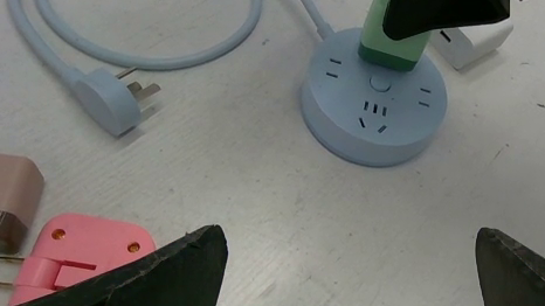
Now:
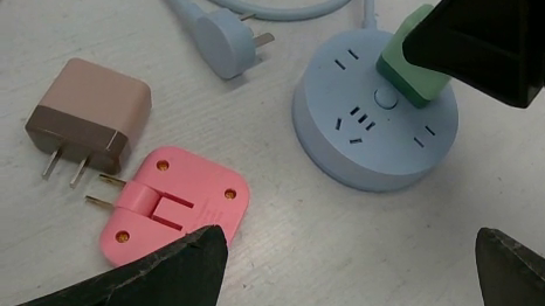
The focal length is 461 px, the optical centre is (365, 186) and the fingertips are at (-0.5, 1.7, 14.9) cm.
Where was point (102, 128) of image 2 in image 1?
out of view
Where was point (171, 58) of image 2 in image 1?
[60, 127]
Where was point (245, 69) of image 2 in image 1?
[137, 122]
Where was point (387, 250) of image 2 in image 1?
[311, 267]
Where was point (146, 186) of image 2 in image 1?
[45, 258]
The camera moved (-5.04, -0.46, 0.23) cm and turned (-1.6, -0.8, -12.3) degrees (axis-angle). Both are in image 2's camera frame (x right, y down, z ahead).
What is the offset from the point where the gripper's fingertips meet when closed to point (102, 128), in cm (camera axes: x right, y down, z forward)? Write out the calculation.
Match in image 1: out of view, so can't triangulate
Depth by eye ≈ 21.5 cm
Right of the camera = (x - centre x) · depth / focal length = (102 - 365) · 21.5 / 461 = -12.3 cm
Down from the camera = (y - centre y) · depth / focal length = (128 - 186) · 21.5 / 461 = -2.7 cm
Offset = (right, down, depth) - fingertips = (-12.3, -2.7, 21.5) - (-0.5, 1.7, 14.9) = (-11.8, -4.4, 6.6) cm
Is that point where the fingertips would close? no
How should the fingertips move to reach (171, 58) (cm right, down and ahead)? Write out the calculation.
Match in image 1: (60, 127)
Lens distortion: small
Without the rotation = (60, 127) rotated by (1.6, 0.8, 12.3) degrees = (88, 52)
Disparity in x = 88 - 171 = -83 px
Pixels from centre = 88 - 365 = -277 px
Depth = (focal length · move right - pixels from centre · move ahead) / disparity = (461 · (-5.04) - (-277) · 0.23) / (-83) = (-2323.44 - (-63.71)) / (-83) = -2259.73 / (-83) = 27.2 cm
Right of the camera ≈ -11.6 cm
Down from the camera ≈ -7.6 cm
Offset = (right, down, depth) - fingertips = (-11.6, -7.6, 27.2) - (-0.5, 1.7, 14.9) = (-11.1, -9.3, 12.3) cm
Is that point where the fingertips would close? no
